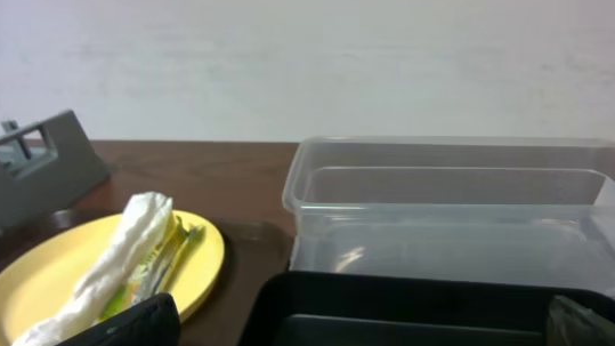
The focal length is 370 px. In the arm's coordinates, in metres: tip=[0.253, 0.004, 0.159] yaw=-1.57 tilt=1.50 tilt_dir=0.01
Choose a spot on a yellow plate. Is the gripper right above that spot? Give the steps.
Yellow plate: pixel (35, 283)
Going straight down, the gripper lands: below the picture
Gap right in the picture ≈ -0.292 m
Gap up in the picture ≈ 0.178 m
Picture right, in the arm's axes = (cos(yaw), sin(yaw)) = (cos(-1.57), sin(-1.57)) = (0.001, -1.000)
Picture up, in the arm's axes = (-sin(yaw), cos(yaw)) = (1.000, 0.001)
Move = gap right × picture right + gap up × picture up = -0.292 × (0.001, -1.000) + 0.178 × (1.000, 0.001) = (0.178, 0.292) m
New position = tip + move = (0.253, 0.004) + (0.178, 0.292) = (0.431, 0.296) m
Distance to move = √(0.178² + 0.292²) = 0.342 m
Lined up (within 0.02 m)? 0.342 ≥ 0.02, so no
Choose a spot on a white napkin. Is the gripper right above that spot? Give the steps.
White napkin: pixel (145, 218)
Going straight down, the gripper lands: below the picture
Gap right in the picture ≈ -0.212 m
Gap up in the picture ≈ 0.235 m
Picture right, in the arm's axes = (cos(yaw), sin(yaw)) = (cos(-1.57), sin(-1.57)) = (0.001, -1.000)
Picture up, in the arm's axes = (-sin(yaw), cos(yaw)) = (1.000, 0.001)
Move = gap right × picture right + gap up × picture up = -0.212 × (0.001, -1.000) + 0.235 × (1.000, 0.001) = (0.235, 0.212) m
New position = tip + move = (0.253, 0.004) + (0.235, 0.212) = (0.488, 0.216) m
Distance to move = √(0.235² + 0.212²) = 0.316 m
Lined up (within 0.02 m)? 0.316 ≥ 0.02, so no
